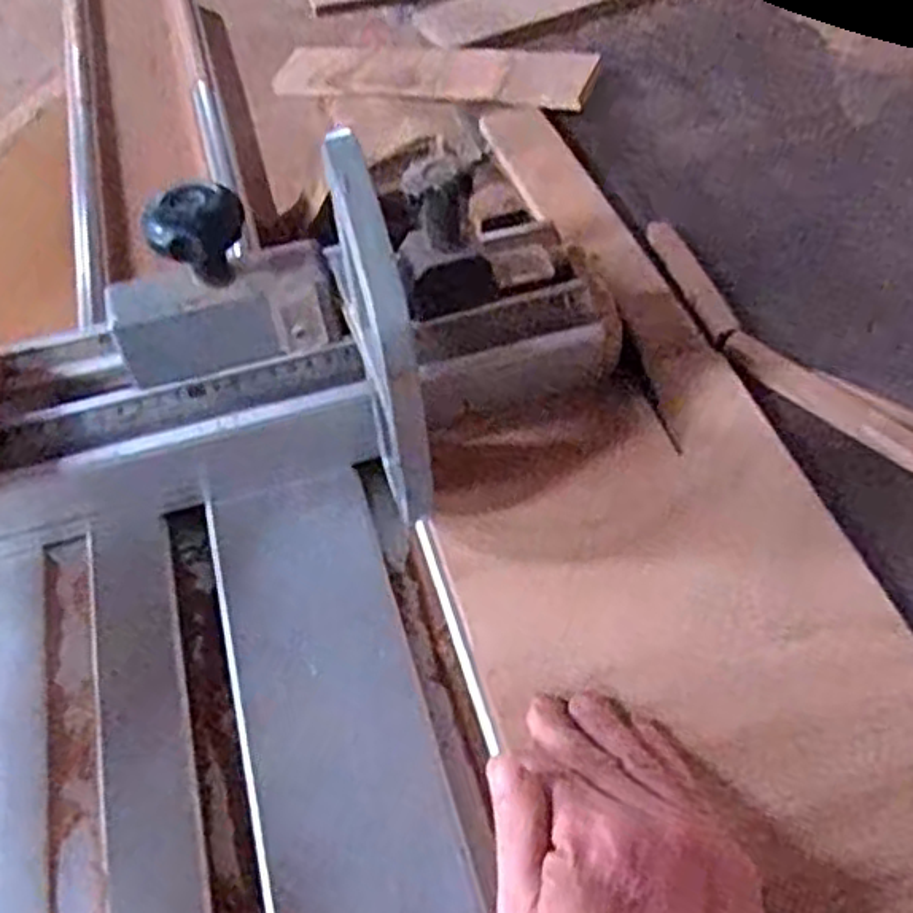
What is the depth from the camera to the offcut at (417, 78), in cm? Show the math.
Edge pixels: (278, 69), (594, 82)
Actual span across the view ≈ 26.8 cm
Apparent span = √((594 − 278)² + (82 − 69)²) = 316 px
Focal length ≈ 900 px
Distance = focal length × actual span / apparent span = 900 × 26.8 / 316 = 76.3 cm
